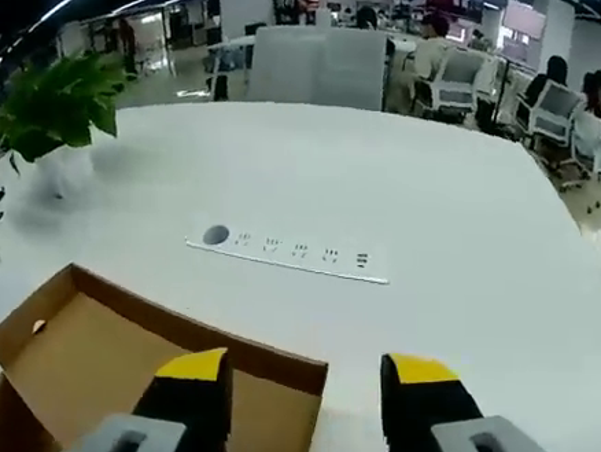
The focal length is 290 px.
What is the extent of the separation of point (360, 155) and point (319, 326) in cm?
39.3

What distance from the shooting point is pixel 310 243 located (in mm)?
401

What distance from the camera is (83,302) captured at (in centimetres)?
25.1

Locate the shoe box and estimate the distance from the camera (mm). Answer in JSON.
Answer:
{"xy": [110, 373], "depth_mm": 194}

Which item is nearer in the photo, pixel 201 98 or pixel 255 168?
pixel 255 168

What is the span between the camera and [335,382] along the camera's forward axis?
25.6 cm

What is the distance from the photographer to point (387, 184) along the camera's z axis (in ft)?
1.66

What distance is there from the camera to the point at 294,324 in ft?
1.01

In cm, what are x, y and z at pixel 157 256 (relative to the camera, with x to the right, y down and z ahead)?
(-21.0, 4.4, 38.5)

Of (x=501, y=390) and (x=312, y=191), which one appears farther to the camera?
(x=312, y=191)

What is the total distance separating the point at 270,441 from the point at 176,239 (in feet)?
1.06

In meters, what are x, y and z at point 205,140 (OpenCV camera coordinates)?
(-0.234, -0.209, 0.661)

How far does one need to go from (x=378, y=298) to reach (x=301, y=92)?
0.78m

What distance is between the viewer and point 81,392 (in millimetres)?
171

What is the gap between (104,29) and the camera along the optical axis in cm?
380.2

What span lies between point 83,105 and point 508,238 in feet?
2.78

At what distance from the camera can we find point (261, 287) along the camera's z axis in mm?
347
